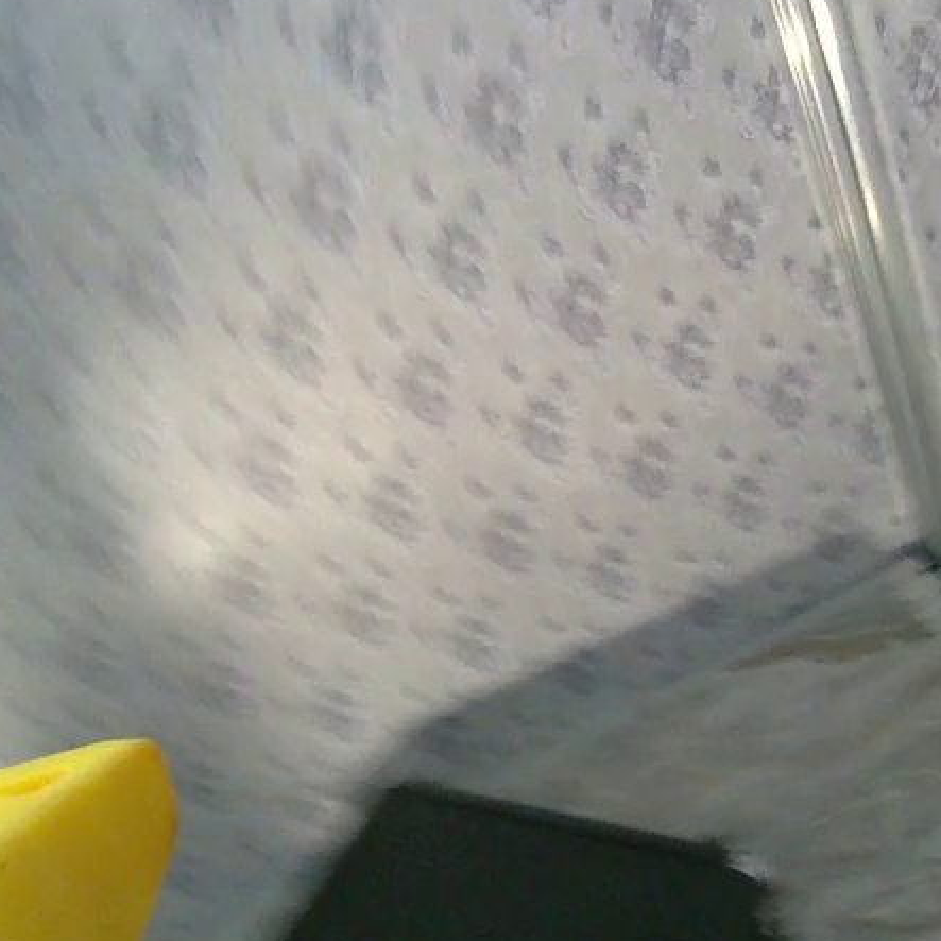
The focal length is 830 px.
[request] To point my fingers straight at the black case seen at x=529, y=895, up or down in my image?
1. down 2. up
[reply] 1
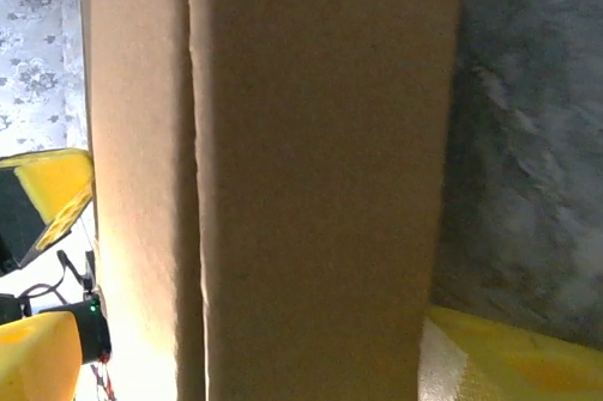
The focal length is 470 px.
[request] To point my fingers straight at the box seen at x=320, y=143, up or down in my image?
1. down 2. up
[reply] 2
